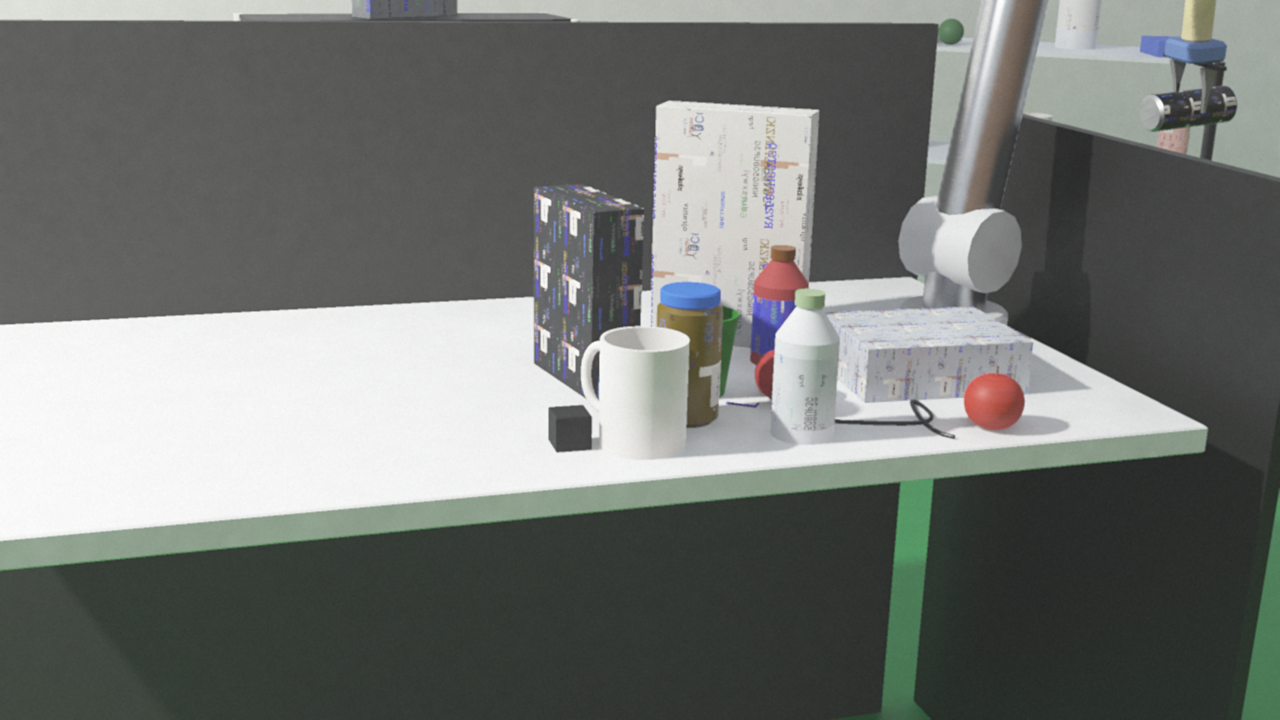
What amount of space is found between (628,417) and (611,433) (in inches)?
1.12

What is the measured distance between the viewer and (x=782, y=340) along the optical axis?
57.49 inches

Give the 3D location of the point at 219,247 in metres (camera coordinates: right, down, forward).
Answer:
(-0.540, -0.145, 1.868)

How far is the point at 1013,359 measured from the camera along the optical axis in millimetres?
1636

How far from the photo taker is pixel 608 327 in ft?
5.155

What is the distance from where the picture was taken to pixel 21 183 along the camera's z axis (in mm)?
1775

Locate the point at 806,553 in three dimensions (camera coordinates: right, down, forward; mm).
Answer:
(260, 302, 2270)

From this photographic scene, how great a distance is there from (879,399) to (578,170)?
59.1 cm

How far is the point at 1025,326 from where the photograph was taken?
6.686ft

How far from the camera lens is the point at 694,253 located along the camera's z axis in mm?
1790

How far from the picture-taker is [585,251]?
1553 mm

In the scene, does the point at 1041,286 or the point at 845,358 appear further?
the point at 1041,286

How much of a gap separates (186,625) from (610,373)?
0.908m

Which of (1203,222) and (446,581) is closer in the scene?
(1203,222)

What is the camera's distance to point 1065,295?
76.37 inches

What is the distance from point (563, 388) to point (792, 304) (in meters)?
0.290

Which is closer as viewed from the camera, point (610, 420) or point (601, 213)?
point (610, 420)
